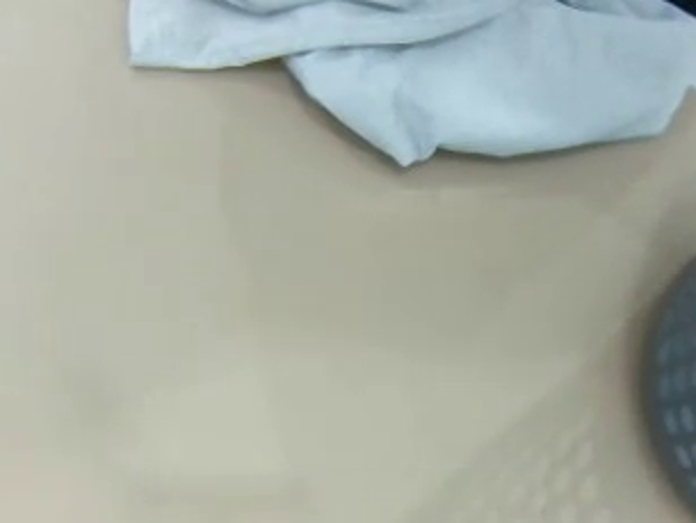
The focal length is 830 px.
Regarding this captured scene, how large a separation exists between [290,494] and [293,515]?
0.01 metres

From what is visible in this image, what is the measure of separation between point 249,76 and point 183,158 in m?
0.07

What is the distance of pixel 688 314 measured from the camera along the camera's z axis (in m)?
0.42

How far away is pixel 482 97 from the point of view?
506mm

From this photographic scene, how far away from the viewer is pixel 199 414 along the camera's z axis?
1.400 feet

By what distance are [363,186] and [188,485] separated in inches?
7.74

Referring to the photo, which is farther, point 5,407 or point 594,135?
point 594,135

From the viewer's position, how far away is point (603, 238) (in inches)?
19.69

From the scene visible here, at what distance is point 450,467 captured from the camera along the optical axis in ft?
1.44

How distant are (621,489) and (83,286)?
32.8 centimetres

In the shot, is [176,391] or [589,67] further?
[589,67]

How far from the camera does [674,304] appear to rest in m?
0.45

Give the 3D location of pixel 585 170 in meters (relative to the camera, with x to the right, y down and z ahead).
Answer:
(0.150, -0.061, 0.513)

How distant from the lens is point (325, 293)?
1.505ft

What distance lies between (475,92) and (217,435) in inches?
10.18

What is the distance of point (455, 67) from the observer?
20.08 inches

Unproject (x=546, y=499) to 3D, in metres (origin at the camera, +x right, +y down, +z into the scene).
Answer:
(0.112, 0.133, 0.443)

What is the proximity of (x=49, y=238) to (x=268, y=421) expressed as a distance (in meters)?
0.16

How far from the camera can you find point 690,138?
1.764 ft

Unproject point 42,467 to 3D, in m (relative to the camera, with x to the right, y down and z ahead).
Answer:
(-0.162, 0.103, 0.404)
